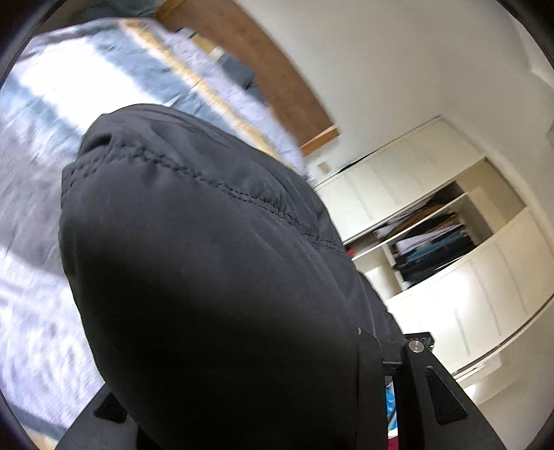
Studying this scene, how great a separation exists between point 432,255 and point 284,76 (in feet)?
6.05

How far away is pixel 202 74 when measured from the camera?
2.960 ft

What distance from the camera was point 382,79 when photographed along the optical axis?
55.27 inches

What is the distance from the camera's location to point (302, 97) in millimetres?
1481

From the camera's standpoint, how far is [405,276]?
59.63 inches

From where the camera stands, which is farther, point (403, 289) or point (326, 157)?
point (326, 157)

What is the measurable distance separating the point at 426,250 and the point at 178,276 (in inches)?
74.17

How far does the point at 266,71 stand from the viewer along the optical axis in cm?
125.2

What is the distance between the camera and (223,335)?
0.231ft

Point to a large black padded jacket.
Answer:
(215, 270)

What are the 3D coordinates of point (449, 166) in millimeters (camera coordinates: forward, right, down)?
(1463, 1578, -652)

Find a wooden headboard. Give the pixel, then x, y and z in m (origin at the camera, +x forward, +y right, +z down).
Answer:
(277, 76), at (1.302, -0.025, -1.215)

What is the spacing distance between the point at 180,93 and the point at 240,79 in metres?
0.78

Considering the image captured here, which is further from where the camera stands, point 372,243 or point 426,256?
point 372,243

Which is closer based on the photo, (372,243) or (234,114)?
(234,114)

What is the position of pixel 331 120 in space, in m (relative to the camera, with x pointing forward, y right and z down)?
(1.702, 0.463, -1.042)

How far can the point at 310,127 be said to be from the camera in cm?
171.1

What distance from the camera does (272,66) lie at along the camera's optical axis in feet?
4.03

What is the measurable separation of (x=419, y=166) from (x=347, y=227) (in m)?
0.97
